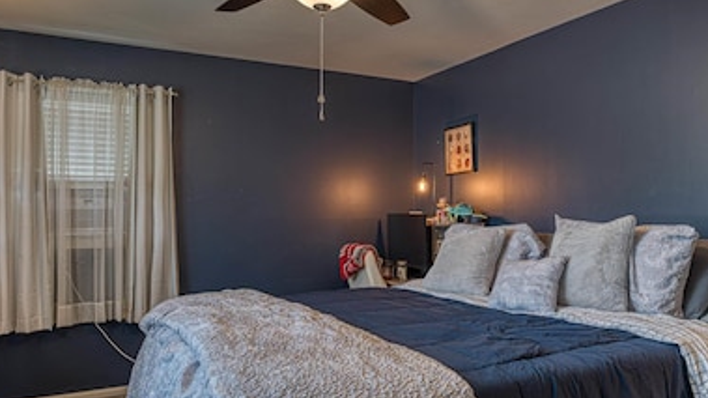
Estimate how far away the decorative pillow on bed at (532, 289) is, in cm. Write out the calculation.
Edges: (493, 285), (559, 285)
Physical size ≈ 32.7 cm
Apparent size = 559 - 493 = 66 px
Focal length ≈ 570 px
Distance = focal length · physical size / apparent size = 570 · 32.7 / 66 = 282.4 cm
